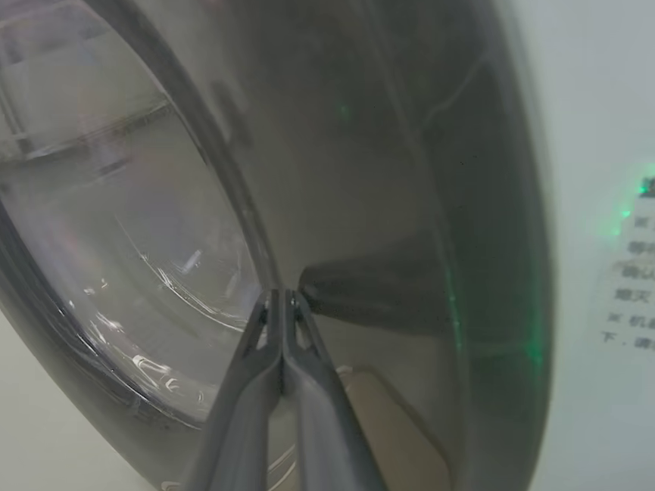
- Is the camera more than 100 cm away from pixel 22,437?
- No.
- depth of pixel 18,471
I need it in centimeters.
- 55.5 cm.
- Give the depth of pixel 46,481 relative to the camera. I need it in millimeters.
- 538 mm.
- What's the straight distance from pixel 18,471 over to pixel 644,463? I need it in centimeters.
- 83.8 cm.
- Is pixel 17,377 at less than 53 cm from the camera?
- No.
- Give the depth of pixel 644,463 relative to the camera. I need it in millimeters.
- 102 mm.
